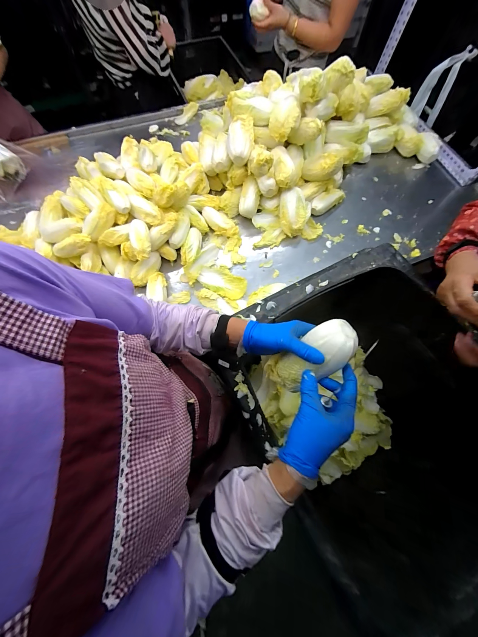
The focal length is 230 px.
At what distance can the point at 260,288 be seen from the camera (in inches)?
27.93

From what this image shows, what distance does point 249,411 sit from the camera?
0.469 meters

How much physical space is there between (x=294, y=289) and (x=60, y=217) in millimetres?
761

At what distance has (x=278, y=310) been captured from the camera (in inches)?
22.10

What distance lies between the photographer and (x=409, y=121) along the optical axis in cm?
106.0

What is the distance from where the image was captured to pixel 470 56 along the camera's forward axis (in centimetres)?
107.1

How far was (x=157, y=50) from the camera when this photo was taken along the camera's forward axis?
96.9 centimetres

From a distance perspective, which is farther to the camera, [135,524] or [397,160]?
[397,160]

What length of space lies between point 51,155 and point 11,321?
125.8cm

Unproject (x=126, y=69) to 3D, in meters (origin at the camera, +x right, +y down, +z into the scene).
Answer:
(-0.521, -1.152, 1.019)

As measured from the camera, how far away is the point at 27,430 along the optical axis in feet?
0.532

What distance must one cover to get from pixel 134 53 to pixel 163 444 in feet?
4.829

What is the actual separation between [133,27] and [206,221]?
891 millimetres

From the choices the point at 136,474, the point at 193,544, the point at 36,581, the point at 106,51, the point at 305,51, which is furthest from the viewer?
the point at 305,51

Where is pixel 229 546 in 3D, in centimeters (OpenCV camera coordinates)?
(-1.1, 27.5, 28.0)

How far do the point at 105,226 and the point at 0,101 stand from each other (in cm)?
89.2

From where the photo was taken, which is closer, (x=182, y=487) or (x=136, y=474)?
(x=136, y=474)

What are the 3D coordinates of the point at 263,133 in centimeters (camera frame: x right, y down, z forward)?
(8.5, -64.6, 78.1)

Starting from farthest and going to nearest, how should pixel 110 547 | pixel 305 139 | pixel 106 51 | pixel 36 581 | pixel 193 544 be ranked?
pixel 106 51, pixel 305 139, pixel 193 544, pixel 110 547, pixel 36 581

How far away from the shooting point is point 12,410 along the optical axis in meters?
0.159

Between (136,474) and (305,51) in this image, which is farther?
(305,51)

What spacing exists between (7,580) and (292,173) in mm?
940

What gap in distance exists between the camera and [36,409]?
0.170 meters
